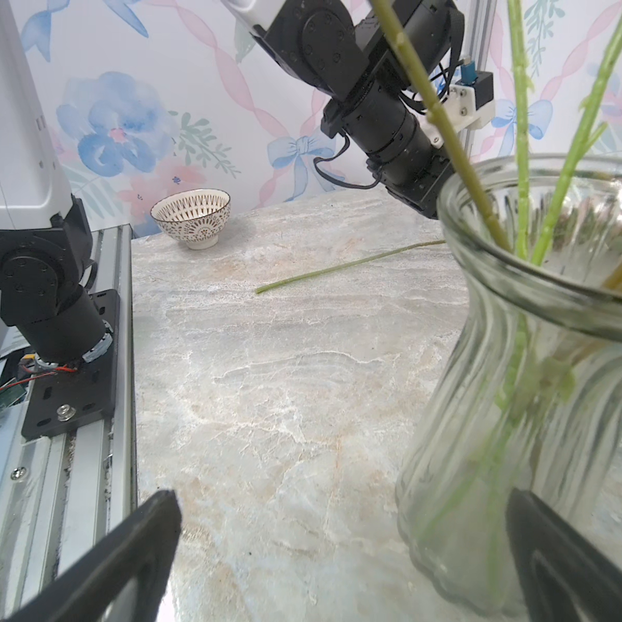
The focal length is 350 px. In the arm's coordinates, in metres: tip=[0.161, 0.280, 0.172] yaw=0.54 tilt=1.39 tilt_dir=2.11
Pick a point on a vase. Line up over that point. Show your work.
Vase: at (561, 351)
Where the gripper would land: below the image
Offset right in the image ≈ 0.065 m
Offset up in the image ≈ 0.029 m
Image right, in the arm's axes = (cos(yaw), sin(yaw)) = (cos(0.54), sin(0.54)) = (0.858, 0.514)
Image up, in the arm's axes = (-sin(yaw), cos(yaw)) = (-0.514, 0.858)
Move = offset right · image right + offset up · image up = 0.065 · (0.858, 0.514) + 0.029 · (-0.514, 0.858) = (0.041, 0.058) m
Goal = tip + move = (0.161, 0.280) + (0.041, 0.058) = (0.202, 0.338) m
Distance to move = √(0.041² + 0.058²) = 0.071 m
Lined up already (within 0.02 m)? 0.071 ≥ 0.02, so no
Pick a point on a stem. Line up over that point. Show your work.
Stem: at (326, 270)
Where the gripper would land: below the image
Offset right in the image ≈ -0.023 m
Offset up in the image ≈ 0.367 m
Image right, in the arm's axes = (cos(yaw), sin(yaw)) = (cos(0.54), sin(0.54)) = (0.858, 0.514)
Image up, in the arm's axes = (-sin(yaw), cos(yaw)) = (-0.514, 0.858)
Move = offset right · image right + offset up · image up = -0.023 · (0.858, 0.514) + 0.367 · (-0.514, 0.858) = (-0.208, 0.303) m
Goal = tip + move = (0.161, 0.280) + (-0.208, 0.303) = (-0.047, 0.583) m
Distance to move = √((-0.208)² + 0.303²) = 0.368 m
Lined up already (within 0.02 m)? 0.368 ≥ 0.02, so no
